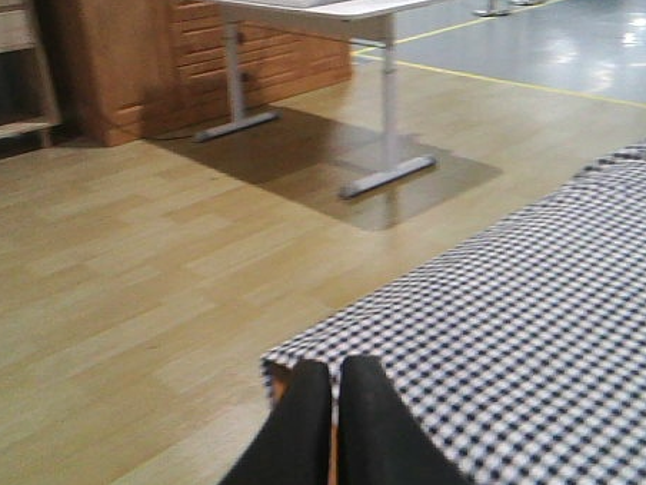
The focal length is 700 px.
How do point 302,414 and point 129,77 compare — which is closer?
point 302,414

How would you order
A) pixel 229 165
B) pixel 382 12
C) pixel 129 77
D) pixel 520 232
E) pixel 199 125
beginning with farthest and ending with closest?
1. pixel 199 125
2. pixel 129 77
3. pixel 229 165
4. pixel 382 12
5. pixel 520 232

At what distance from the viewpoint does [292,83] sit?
12.871 ft

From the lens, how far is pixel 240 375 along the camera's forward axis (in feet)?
5.33

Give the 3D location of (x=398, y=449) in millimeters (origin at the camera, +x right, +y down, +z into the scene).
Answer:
(9, 24, 84)

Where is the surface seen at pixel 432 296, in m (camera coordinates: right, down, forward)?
(0.160, 0.080, 1.031)

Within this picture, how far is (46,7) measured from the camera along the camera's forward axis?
3194 millimetres

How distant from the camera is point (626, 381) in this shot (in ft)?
2.66

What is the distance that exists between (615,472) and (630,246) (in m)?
0.46

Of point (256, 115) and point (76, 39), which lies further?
point (256, 115)

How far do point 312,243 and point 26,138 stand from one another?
180.2cm

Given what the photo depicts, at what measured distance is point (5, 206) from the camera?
2729mm

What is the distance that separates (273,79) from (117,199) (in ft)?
4.60

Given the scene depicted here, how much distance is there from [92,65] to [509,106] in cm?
198.0

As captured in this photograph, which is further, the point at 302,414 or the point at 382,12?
the point at 382,12

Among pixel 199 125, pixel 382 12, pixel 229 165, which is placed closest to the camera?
pixel 382 12

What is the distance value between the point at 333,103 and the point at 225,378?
2.37 metres

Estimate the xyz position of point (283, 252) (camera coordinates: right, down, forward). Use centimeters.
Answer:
(-12.6, 3.3, 227.7)

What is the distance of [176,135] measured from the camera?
11.208 feet

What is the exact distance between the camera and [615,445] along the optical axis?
0.72 m

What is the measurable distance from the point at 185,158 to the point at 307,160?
21.83 inches

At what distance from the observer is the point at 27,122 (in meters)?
3.28

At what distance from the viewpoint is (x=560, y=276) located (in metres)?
1.03
